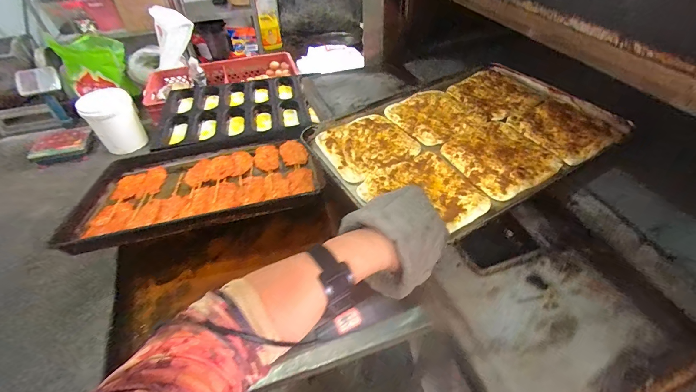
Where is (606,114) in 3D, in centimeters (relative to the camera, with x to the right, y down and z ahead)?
(56.7, -17.9, 72.0)

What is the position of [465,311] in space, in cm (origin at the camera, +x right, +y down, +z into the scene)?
(16.0, 15.7, 44.7)

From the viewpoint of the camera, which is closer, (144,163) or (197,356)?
(197,356)

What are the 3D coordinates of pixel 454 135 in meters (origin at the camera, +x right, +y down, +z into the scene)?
(0.229, -0.130, 0.705)

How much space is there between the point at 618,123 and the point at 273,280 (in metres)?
0.779

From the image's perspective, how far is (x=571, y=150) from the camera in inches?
25.48

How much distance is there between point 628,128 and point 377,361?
0.988m

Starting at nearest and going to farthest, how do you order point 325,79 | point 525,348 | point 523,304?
point 525,348
point 523,304
point 325,79

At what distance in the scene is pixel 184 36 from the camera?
227.7 cm

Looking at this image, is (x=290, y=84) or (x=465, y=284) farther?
(x=290, y=84)

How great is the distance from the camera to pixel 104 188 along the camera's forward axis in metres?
0.894

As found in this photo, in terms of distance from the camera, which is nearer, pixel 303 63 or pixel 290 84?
pixel 290 84

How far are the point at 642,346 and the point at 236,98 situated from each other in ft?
4.447

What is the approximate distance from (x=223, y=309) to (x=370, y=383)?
101.7 centimetres

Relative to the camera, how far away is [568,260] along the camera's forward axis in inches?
19.79

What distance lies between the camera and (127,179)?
0.955 metres

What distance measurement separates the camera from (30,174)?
6.202 ft

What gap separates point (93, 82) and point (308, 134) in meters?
2.229

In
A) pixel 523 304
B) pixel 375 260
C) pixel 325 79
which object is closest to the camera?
pixel 375 260

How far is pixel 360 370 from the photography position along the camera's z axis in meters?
1.159

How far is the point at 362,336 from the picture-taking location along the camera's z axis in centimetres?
63.4

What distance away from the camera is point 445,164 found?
2.103 feet

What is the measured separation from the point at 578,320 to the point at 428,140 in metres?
0.405
